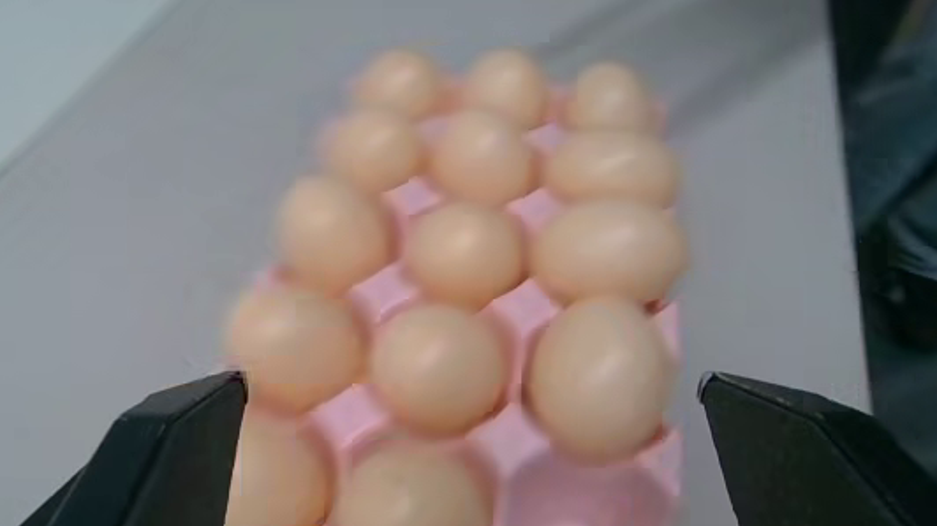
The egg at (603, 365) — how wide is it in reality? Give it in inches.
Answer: Around 1.5in.
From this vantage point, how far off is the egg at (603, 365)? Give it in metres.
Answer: Around 0.178m.
